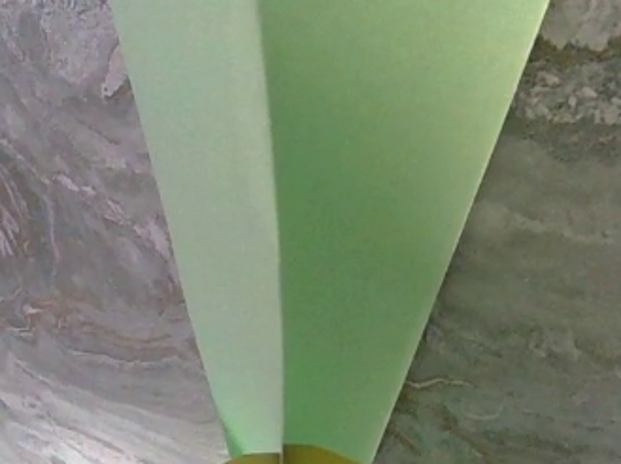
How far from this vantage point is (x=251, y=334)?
0.471ft

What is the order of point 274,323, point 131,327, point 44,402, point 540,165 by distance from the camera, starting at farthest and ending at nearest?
point 44,402 → point 131,327 → point 274,323 → point 540,165

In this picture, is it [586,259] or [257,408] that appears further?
[257,408]

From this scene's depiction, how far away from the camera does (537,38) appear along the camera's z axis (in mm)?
89

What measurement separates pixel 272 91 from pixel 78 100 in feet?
0.211

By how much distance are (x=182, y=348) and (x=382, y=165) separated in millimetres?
88

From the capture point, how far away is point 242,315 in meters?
0.144

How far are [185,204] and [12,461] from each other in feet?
0.714

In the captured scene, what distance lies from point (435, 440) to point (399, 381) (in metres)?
0.013

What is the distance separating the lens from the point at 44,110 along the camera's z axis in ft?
0.549

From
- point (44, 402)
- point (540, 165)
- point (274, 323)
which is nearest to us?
point (540, 165)

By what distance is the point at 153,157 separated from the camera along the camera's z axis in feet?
0.484

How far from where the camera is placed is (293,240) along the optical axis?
123mm

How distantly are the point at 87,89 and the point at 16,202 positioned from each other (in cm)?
6.0

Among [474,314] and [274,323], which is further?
[274,323]

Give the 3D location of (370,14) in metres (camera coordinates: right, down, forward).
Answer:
(0.008, -0.028, 0.095)

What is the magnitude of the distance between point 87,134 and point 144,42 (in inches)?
1.43

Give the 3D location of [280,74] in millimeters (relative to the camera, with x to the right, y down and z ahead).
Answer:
(-5, -23, 108)

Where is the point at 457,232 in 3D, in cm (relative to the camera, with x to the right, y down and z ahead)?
(2.1, 0.0, 10.9)

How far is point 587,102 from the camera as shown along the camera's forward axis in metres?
0.089

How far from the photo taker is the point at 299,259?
12.4 cm

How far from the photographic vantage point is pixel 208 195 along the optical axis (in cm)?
13.7

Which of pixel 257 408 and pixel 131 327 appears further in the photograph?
pixel 131 327
